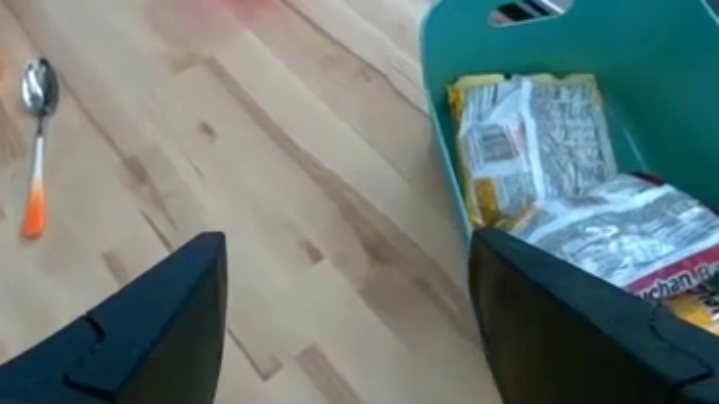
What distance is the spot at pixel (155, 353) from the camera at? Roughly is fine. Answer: 7 centimetres
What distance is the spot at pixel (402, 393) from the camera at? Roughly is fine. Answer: 43 centimetres
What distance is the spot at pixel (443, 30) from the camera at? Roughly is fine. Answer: 46 centimetres
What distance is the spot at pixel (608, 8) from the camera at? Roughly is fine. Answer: 47 centimetres
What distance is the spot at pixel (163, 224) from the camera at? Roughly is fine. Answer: 49 centimetres
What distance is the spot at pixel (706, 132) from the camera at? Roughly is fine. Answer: 44 centimetres
